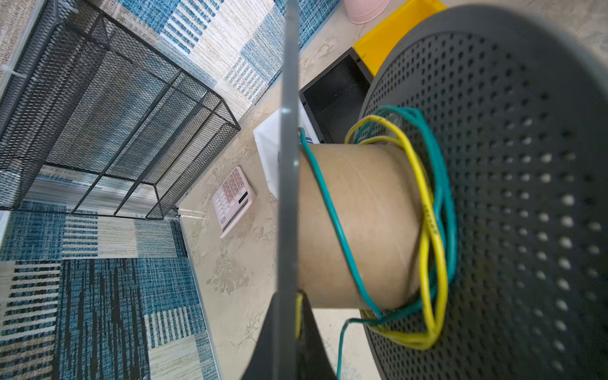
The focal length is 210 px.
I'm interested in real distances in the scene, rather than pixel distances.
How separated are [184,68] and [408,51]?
1.718ft

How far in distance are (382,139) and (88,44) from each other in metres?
0.481

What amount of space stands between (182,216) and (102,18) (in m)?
0.477

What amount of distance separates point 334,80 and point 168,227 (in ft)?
2.144

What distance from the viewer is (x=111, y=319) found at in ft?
1.453

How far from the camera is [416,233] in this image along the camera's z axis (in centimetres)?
8.7

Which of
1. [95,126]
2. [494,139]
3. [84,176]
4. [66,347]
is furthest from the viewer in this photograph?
[84,176]

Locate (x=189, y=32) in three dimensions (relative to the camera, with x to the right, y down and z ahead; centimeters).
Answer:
(-21.4, -29.7, 44.7)

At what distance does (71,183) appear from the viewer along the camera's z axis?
1.674ft

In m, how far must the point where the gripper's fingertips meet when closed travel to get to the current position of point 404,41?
0.133

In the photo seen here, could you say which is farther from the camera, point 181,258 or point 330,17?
point 181,258

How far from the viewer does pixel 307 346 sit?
6.6 cm

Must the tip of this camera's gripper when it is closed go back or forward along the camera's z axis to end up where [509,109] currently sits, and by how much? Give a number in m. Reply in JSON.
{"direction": "back", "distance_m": 0.033}

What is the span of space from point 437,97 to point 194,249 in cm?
64.6

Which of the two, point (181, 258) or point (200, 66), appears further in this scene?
point (181, 258)

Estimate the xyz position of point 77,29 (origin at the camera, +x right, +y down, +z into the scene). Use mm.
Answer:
(-334, -225, 330)

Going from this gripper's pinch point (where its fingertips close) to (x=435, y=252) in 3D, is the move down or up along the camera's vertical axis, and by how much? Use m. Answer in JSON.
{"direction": "up", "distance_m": 0.026}

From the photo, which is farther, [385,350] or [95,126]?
[95,126]

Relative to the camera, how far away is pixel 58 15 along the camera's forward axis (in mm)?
313

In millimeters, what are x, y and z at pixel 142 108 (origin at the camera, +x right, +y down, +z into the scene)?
(-342, -162, 490)

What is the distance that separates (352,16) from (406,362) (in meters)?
0.561

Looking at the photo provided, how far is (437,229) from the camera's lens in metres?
0.082

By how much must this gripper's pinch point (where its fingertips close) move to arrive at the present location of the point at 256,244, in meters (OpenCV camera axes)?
(-0.080, 0.079, 0.392)

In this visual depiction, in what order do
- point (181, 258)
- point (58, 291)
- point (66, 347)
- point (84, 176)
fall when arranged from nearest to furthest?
point (66, 347), point (58, 291), point (84, 176), point (181, 258)

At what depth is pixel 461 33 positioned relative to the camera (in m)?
0.074

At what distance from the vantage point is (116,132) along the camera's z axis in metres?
0.496

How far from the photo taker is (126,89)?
1.483ft
